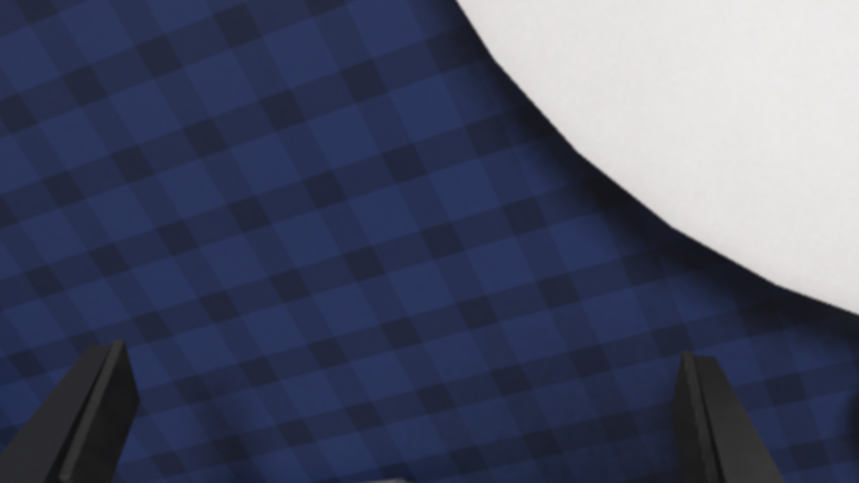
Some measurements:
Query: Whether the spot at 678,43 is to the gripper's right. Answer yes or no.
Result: yes
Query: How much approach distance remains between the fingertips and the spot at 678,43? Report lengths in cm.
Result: 1.3
